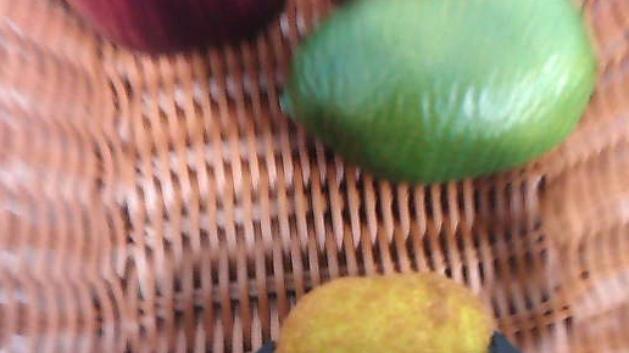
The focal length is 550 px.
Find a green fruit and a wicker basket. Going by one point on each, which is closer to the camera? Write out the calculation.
Green fruit: at (452, 73), depth ≈ 13.4 cm
Wicker basket: at (165, 214), depth ≈ 17.0 cm
Depths: 13.4 < 17.0
Answer: green fruit
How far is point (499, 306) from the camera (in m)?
0.170
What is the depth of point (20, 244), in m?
0.133
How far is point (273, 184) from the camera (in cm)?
17.5
